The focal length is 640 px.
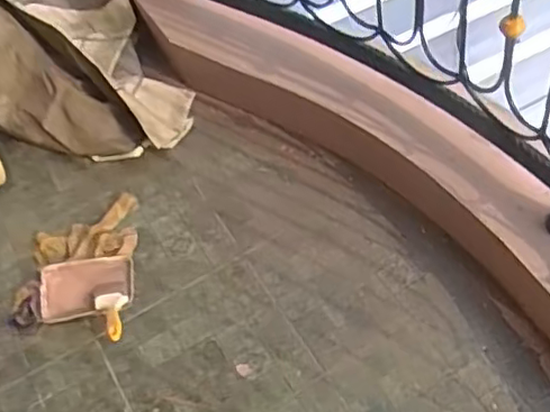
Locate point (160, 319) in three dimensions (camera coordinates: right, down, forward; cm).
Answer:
(-22.2, 23.2, 131.7)

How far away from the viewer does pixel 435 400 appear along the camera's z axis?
109.4cm

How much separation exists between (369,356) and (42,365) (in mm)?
630

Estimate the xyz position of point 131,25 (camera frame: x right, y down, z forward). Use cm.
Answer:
(-31.5, -40.4, 163.8)

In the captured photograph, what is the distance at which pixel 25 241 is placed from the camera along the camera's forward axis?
4.971 feet

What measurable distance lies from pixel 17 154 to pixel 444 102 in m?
1.003

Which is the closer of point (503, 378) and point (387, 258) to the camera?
point (503, 378)

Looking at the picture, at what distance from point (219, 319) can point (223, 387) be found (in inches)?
5.73

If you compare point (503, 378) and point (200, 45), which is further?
point (200, 45)

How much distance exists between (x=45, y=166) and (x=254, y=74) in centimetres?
53.2

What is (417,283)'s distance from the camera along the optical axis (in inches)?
49.11

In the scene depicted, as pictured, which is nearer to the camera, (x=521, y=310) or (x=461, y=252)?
(x=521, y=310)

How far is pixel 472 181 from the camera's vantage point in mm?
1204

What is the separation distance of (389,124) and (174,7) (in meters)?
0.591

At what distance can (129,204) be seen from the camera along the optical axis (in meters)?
1.498

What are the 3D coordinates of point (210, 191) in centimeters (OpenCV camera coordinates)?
(-13.1, -2.5, 147.4)

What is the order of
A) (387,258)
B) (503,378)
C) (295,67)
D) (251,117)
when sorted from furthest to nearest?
(251,117) → (295,67) → (387,258) → (503,378)

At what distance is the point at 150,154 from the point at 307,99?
0.383 meters

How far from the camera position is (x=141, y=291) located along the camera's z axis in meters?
1.367

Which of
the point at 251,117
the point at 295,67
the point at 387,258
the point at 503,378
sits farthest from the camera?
the point at 251,117

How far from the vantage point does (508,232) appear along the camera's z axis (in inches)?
46.16

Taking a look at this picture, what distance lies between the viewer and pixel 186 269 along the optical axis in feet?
4.508

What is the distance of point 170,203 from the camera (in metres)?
1.476
